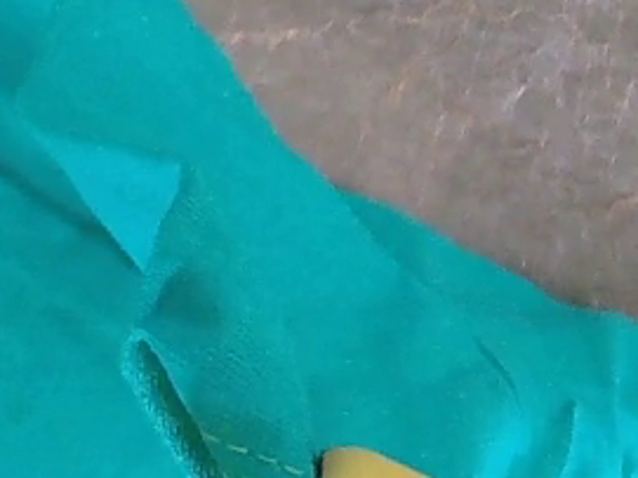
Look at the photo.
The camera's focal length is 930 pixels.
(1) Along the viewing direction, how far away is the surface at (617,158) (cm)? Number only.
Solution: 32.2
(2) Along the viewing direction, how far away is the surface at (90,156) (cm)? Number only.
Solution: 22.0
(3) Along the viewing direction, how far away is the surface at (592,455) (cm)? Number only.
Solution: 33.3
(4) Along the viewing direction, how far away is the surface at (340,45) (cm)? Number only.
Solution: 26.1
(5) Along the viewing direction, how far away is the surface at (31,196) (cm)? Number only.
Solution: 22.4
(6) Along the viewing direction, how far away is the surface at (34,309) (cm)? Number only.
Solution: 23.2
